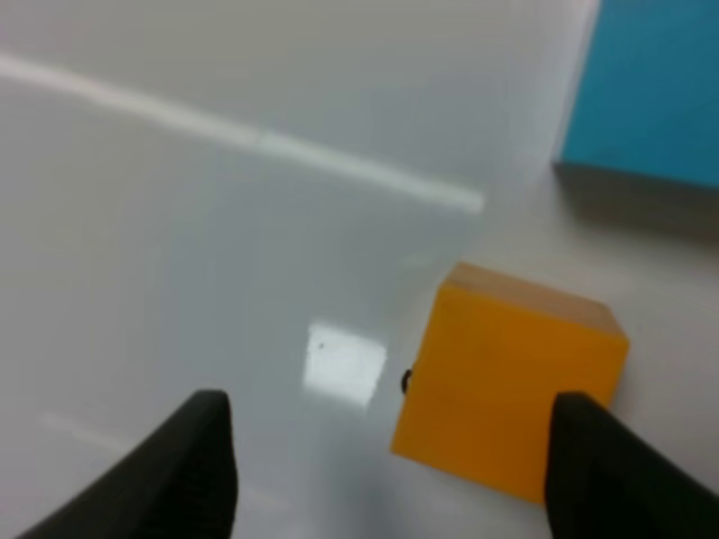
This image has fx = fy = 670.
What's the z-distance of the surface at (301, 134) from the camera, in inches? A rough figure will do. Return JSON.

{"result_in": 8}

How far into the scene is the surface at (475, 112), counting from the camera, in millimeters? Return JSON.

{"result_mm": 183}

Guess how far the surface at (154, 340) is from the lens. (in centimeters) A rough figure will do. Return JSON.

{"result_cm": 21}

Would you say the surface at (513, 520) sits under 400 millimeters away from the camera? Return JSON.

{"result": true}

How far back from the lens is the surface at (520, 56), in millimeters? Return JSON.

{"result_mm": 179}

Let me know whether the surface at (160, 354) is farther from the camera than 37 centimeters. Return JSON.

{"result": false}

